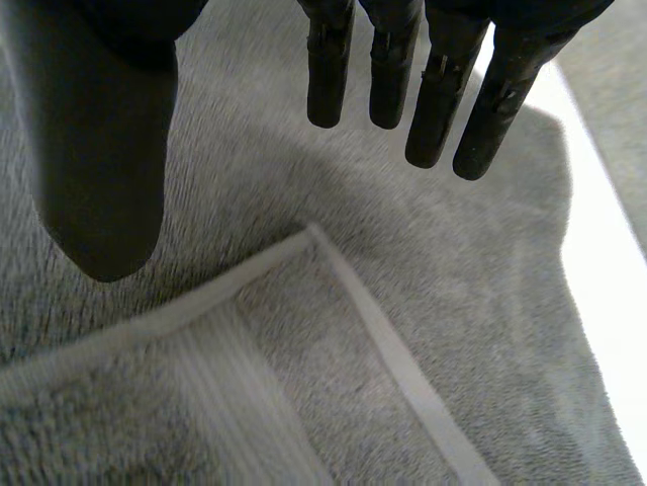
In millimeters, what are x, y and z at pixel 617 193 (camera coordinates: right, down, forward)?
(442, -68, 587)

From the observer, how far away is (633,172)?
577 millimetres

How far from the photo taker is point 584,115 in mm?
651

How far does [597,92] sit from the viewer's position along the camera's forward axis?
2.109ft

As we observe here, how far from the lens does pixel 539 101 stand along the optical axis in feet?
1.761

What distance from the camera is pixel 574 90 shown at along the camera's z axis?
0.675 m

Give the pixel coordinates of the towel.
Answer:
(486,294)

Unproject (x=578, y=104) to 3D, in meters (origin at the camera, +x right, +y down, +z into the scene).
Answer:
(0.436, -0.227, 0.664)

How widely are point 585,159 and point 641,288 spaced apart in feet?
0.631

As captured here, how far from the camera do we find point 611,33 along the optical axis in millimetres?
646

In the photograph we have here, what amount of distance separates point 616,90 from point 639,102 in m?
0.045

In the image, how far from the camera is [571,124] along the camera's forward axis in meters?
0.596

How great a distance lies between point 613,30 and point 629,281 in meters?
0.447

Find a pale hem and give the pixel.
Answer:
(374, 316)

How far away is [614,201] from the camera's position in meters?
0.565
